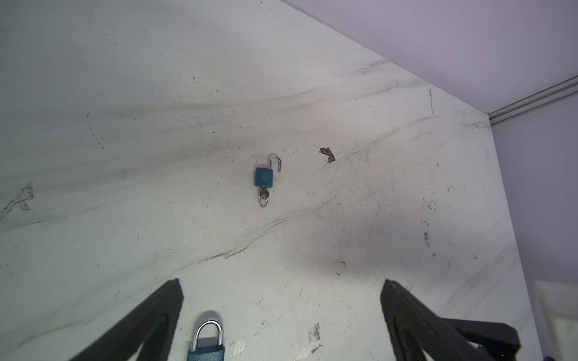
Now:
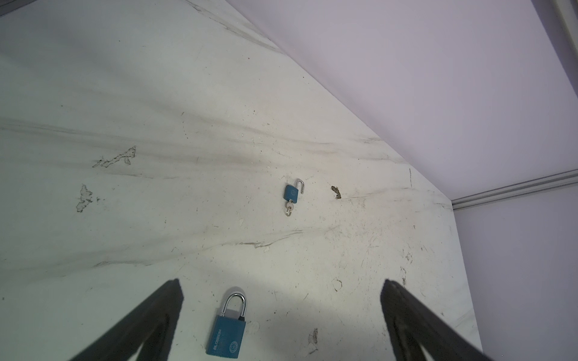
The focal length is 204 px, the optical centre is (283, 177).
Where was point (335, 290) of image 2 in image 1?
[337, 274]
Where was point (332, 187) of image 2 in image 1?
[322, 149]
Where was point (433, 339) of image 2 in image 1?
on the gripper
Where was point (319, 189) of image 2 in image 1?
[303, 158]
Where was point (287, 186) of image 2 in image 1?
[257, 168]
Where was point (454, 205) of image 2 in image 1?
[493, 119]
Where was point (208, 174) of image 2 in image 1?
[144, 187]
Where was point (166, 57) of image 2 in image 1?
[42, 38]
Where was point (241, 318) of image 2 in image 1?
[218, 346]
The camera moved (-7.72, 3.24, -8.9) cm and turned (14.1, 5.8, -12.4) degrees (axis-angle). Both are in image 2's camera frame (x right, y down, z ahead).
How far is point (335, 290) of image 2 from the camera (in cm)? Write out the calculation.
Same point in image 1: (337, 274)
Lens distortion: small, but non-square pixels can throw off triangulation
Depth ≈ 35.4 cm
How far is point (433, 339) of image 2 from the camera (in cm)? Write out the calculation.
Same point in image 1: it moves with the camera, so can't triangulate
Depth ≈ 6.5 cm
